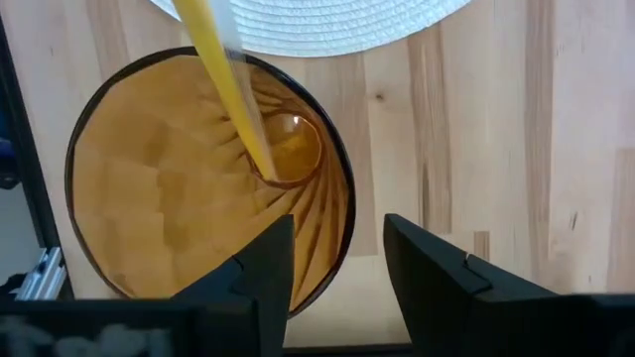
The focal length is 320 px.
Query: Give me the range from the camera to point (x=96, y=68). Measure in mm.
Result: Close to 244 mm.
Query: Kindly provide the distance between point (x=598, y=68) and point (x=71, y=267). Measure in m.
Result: I get 0.44 m.
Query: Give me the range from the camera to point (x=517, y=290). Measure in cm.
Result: Somewhere near 6 cm.
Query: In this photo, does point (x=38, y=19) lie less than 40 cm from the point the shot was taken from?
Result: Yes.
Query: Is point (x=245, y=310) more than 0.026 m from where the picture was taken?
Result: Yes.
